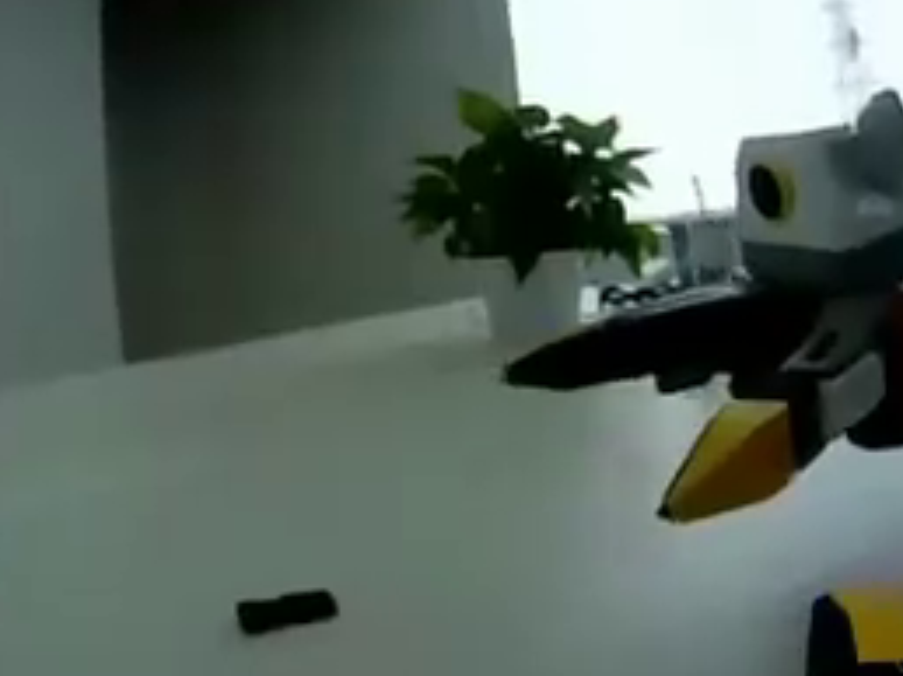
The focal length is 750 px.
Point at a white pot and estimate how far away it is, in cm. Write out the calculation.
Location: (537, 309)
Endpoints: (489, 310), (580, 300)
Size in the image = √((580 - 489)² + (310 - 300)²) = 92 px
Physical size ≈ 12.6 cm
Distance = focal length × physical size / size in the image = 750 × 12.6 / 92 = 102.7 cm
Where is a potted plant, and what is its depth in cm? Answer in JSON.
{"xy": [530, 197], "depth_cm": 95.7}
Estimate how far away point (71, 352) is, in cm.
246.5
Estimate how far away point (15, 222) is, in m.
2.322
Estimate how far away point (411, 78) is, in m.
2.723
